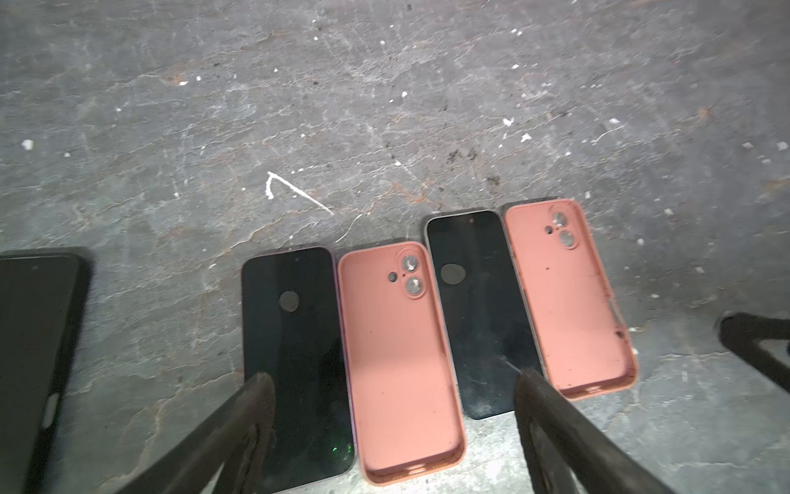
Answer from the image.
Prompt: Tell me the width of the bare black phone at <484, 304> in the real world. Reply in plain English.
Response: Approximately 6.9 centimetres.

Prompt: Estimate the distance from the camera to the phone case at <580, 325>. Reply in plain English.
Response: About 23.2 centimetres.

